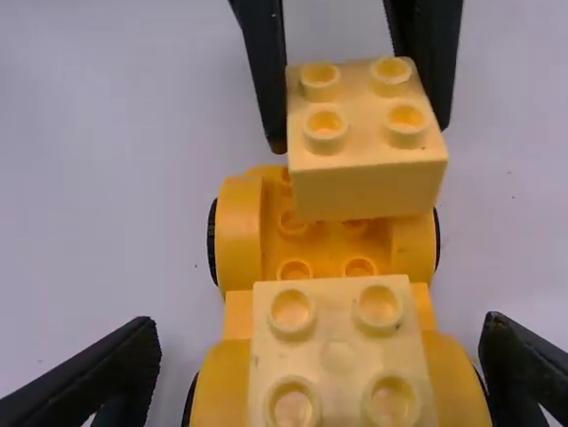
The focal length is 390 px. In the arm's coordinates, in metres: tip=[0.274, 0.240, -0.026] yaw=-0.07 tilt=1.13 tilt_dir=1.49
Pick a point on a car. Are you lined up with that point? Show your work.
Car: pixel (240, 240)
Spot straight below the gripper: (318, 336)
Offset right in the image: about -0.019 m
Offset up in the image: about 0.019 m
Image right, in the arm's axes = (cos(yaw), sin(yaw)) = (cos(-0.07), sin(-0.07)) = (0.998, -0.070)
Image up, in the arm's axes = (-sin(yaw), cos(yaw)) = (0.070, 0.998)
Move = offset right * image right + offset up * image up = -0.019 * (0.998, -0.070) + 0.019 * (0.070, 0.998) = (-0.018, 0.020) m
Goal = tip + move = (0.274, 0.240) + (-0.018, 0.020) = (0.256, 0.260) m
Length of the move = sqrt((-0.018)^2 + 0.020^2) = 0.027 m
Lined up (within 0.02 m)? 0.027 >= 0.02, so no
